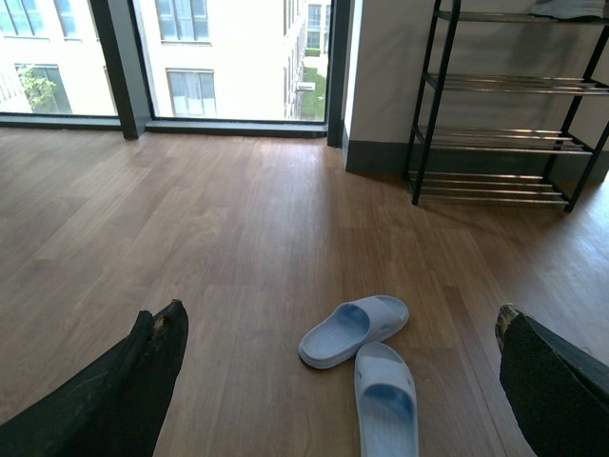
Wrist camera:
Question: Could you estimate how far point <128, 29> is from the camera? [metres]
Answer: 1.504 metres.

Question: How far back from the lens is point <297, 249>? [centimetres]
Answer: Around 94.2 centimetres.

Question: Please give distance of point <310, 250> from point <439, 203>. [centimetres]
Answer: Around 47.5 centimetres.

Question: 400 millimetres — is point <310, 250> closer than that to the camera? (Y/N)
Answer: N

